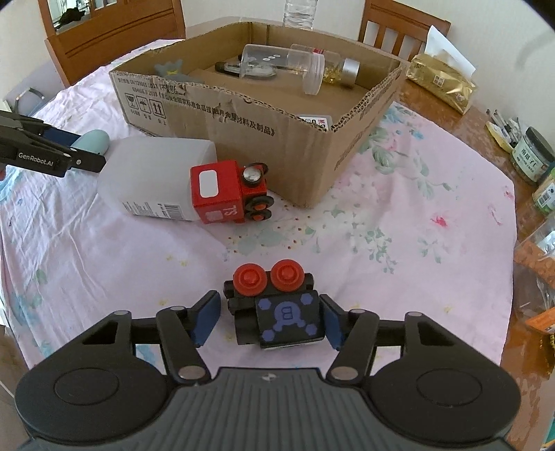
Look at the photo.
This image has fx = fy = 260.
### What is the distance between the camera and the black toy engine at pixel (278,308)?
About 12.3 cm

### Is the camera closer to the red toy engine at pixel (227,191) than to the spot at (282,181)? Reply YES or NO.
YES

### Camera-to-spot at (320,98) range?
About 26.8 cm

### What depth does the camera see the toppled translucent container at pixel (152,177) at?
About 16.2 cm

### Estimate depth: the spot at (260,199).
About 15.4 cm

### I'd like to know the distance between the black toy engine at pixel (278,308) and the toppled translucent container at pixel (152,177).
About 12.1 cm

### the depth at the spot at (155,213)?
About 17.8 cm

